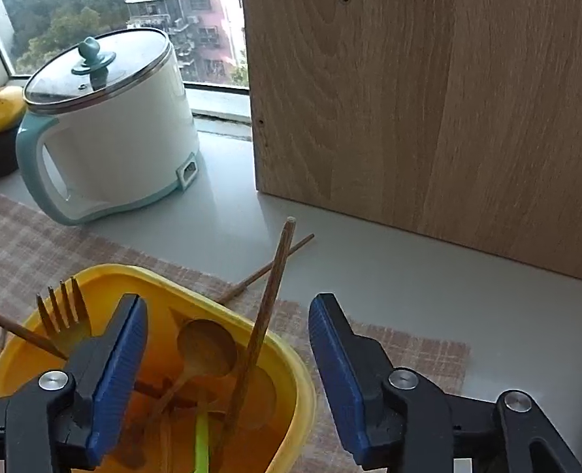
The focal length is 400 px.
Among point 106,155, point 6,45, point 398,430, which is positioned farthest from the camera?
point 6,45

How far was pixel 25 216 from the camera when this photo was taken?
1.369 ft

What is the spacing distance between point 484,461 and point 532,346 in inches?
11.09

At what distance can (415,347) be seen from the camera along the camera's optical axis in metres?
0.30

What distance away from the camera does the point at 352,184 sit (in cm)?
37.2

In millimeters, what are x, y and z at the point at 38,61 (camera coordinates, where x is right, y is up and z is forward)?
(-480, 334, 607)

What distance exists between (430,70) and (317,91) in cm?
9.9

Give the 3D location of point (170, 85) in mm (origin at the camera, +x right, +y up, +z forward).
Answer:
(-117, 149, 364)

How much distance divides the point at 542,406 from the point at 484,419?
26.5cm

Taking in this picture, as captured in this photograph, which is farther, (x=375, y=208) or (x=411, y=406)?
(x=375, y=208)

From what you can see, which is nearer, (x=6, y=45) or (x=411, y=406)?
(x=411, y=406)

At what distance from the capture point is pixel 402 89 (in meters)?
0.29

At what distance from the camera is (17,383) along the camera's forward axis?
0.16m

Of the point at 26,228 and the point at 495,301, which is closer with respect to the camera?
the point at 495,301

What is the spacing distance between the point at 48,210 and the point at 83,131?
95mm

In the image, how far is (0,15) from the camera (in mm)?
535

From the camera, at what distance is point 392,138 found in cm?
32.5

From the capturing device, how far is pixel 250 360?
0.17 m

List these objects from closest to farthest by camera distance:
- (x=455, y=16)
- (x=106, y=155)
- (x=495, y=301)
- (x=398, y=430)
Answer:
(x=398, y=430) → (x=455, y=16) → (x=495, y=301) → (x=106, y=155)

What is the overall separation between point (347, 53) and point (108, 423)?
29.6 centimetres

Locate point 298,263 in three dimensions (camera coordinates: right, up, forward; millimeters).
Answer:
(7, -25, 364)

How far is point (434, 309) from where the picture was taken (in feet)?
1.07

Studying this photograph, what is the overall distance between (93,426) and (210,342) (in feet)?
0.41
